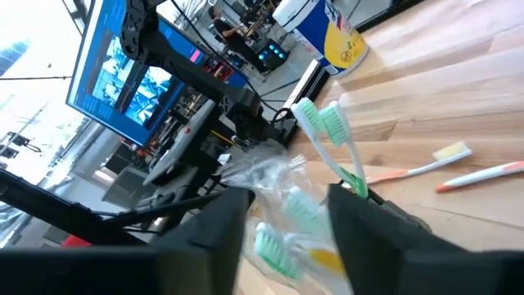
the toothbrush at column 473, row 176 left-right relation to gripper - right
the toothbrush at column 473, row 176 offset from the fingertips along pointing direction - 132 millimetres
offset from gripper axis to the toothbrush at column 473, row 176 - right 193 millimetres, down 59 millimetres
